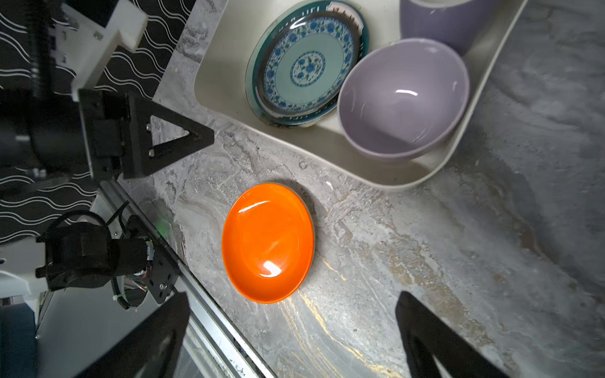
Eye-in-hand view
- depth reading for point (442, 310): 0.214m
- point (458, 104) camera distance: 0.184m
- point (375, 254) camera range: 0.251m
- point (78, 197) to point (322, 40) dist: 0.694m
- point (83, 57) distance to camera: 0.174m
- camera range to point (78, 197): 0.557m
